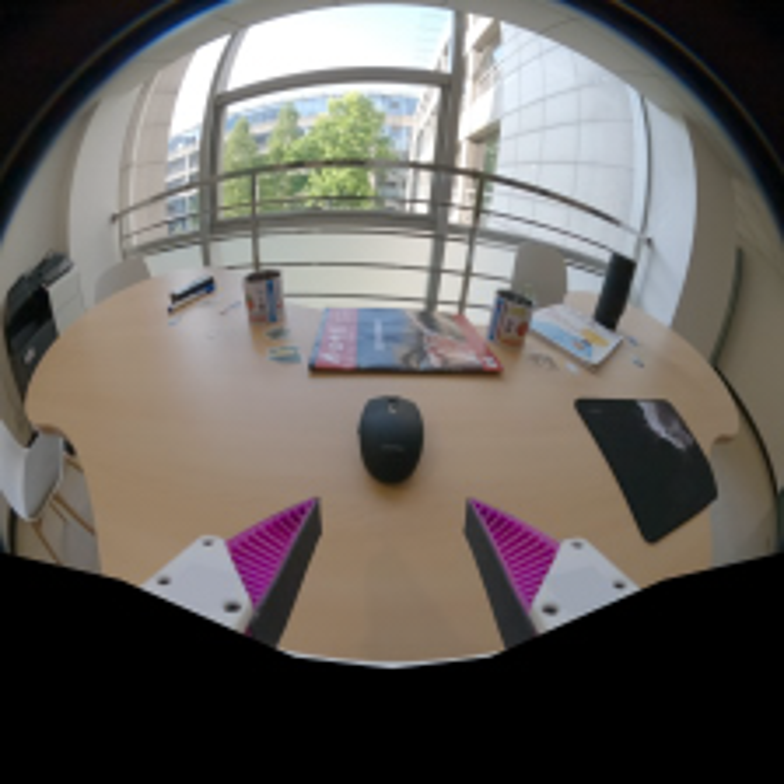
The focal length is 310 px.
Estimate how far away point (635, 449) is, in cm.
31.8
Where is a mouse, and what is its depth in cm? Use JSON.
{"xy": [390, 428], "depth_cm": 28.1}
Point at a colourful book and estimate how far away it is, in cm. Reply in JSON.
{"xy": [348, 337], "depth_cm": 47.6}
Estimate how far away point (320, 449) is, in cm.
30.2
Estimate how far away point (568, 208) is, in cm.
147.5
